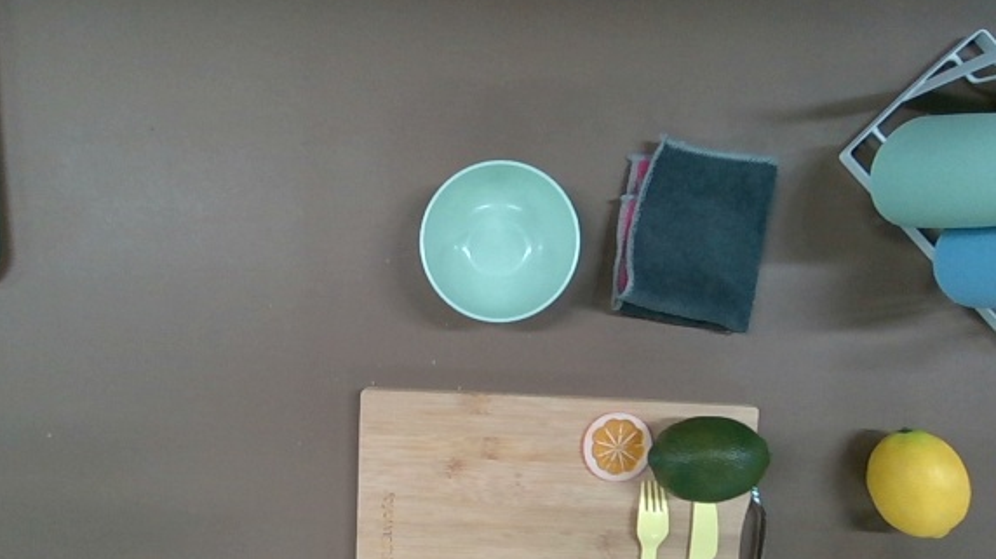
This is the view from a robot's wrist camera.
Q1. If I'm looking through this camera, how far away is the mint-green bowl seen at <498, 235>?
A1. 547 mm

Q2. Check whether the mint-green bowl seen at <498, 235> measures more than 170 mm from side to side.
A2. no

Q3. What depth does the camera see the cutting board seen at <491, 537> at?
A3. 574 mm

